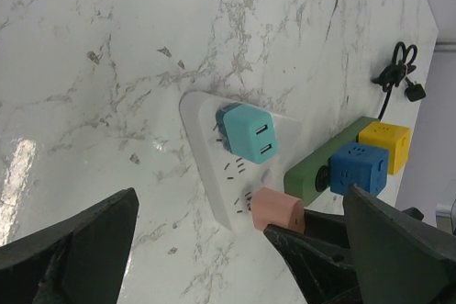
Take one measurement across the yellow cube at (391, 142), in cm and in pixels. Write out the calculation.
Physical span ≈ 7.5 cm
Endpoints: (373, 123), (407, 159)
Span in pixels = √((407 - 373)² + (159 - 123)²) = 50 px
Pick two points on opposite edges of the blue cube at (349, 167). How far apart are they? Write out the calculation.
Physical span ≈ 8.0 cm
Endpoints: (328, 167), (387, 169)
Span in pixels = √((387 - 328)² + (169 - 167)²) = 59 px
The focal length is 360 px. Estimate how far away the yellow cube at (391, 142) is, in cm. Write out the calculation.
Distance from the camera = focal length × physical span / span in pixels = 360 × 7.5 / 50 = 54.0 cm
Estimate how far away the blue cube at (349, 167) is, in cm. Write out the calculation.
Distance from the camera = focal length × physical span / span in pixels = 360 × 8.0 / 59 = 48.8 cm
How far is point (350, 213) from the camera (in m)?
0.137
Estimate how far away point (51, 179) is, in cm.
24.5
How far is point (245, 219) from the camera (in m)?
0.370
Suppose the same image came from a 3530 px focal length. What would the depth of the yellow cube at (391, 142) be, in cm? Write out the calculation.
Distance from the camera = focal length × physical span / span in pixels = 3530 × 7.5 / 50 = 529.5 cm
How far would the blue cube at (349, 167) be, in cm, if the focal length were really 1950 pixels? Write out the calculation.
Distance from the camera = focal length × physical span / span in pixels = 1950 × 8.0 / 59 = 264.4 cm
